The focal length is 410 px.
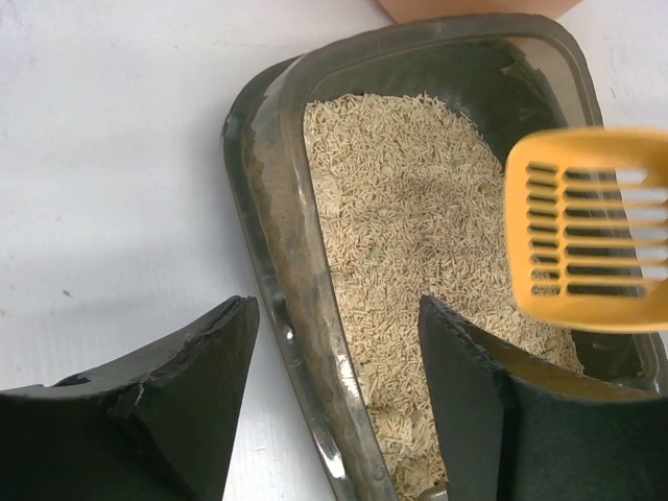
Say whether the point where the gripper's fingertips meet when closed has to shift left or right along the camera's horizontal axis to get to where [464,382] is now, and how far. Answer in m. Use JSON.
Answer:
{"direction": "right", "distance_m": 0.030}

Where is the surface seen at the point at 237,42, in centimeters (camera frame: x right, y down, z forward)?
(-7.4, -16.2, 31.0)

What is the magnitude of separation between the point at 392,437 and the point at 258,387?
0.096m

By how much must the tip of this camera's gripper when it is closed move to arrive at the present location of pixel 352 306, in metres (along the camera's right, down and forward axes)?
(0.013, 0.019, 0.148)

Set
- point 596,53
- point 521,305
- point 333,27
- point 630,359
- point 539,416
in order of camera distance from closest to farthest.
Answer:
point 539,416
point 521,305
point 630,359
point 333,27
point 596,53

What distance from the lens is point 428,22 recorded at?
0.738ft

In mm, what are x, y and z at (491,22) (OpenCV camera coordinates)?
(93, -137, 239)

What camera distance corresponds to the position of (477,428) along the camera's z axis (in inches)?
3.40

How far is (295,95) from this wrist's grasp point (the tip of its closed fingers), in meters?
0.109

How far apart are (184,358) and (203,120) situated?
247 millimetres

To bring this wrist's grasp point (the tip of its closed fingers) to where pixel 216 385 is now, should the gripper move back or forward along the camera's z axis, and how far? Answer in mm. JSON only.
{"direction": "back", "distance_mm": 42}

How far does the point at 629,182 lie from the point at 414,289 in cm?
15.2

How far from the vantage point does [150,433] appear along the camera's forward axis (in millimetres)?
70

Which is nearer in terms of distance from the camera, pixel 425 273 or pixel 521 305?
pixel 521 305

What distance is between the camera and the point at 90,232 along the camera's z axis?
26.3cm

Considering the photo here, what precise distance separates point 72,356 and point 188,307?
0.074 m

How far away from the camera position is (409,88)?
33.4 centimetres

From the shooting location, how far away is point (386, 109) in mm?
326

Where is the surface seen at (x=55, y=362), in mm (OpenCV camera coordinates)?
(-171, 66, 249)

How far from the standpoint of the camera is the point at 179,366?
3.27 inches

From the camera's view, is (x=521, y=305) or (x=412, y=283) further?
(x=412, y=283)

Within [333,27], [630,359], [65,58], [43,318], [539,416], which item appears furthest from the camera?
[333,27]

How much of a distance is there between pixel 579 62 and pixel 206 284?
28.6 centimetres

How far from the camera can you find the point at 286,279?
0.226 meters

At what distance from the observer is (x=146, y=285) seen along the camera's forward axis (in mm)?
269

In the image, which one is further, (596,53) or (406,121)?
(596,53)

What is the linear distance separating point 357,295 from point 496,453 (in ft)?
0.740
